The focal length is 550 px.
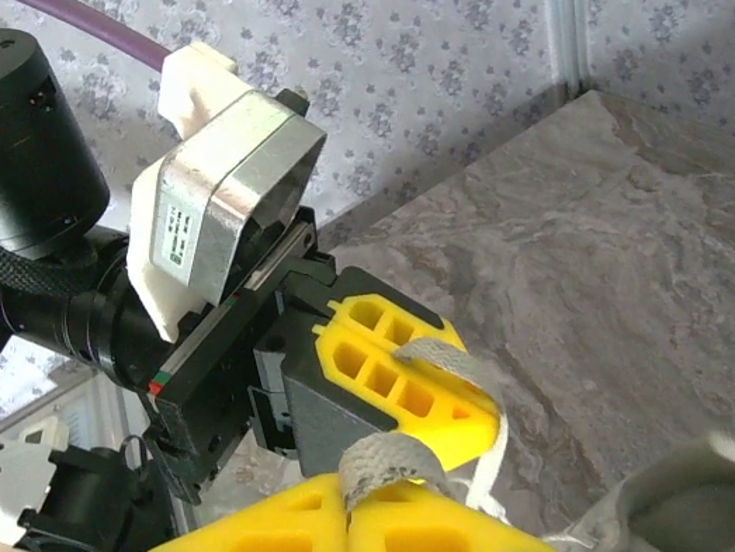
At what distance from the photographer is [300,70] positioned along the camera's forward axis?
654 millimetres

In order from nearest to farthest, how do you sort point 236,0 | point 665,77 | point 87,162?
point 87,162 < point 236,0 < point 665,77

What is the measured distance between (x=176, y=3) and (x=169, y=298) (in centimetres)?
50.9

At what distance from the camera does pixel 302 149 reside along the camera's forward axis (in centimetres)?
13.3

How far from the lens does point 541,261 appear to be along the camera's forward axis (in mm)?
601

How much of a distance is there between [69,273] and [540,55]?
2.547 ft

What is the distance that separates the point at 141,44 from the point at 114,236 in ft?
0.258

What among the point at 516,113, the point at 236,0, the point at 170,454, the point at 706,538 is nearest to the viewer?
the point at 170,454

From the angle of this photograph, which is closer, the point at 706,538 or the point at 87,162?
the point at 87,162

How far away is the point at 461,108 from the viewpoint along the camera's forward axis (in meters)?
0.789

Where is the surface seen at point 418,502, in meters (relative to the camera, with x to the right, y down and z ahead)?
(0.007, 0.032, 0.078)

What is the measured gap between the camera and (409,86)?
28.83 inches

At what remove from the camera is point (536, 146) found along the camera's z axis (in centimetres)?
74.6

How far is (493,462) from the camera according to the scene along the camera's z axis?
0.181 meters

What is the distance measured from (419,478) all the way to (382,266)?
0.599 metres

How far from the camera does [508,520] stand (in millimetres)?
424

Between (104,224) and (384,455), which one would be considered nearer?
(384,455)

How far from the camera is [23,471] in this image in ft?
1.282

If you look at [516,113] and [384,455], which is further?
[516,113]

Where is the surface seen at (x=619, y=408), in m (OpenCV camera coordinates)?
(0.208, 0.110, 0.459)

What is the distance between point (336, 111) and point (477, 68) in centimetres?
21.5

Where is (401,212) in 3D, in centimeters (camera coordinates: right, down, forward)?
(4.4, -8.4, 74.1)

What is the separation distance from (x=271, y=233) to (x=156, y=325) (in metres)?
0.047
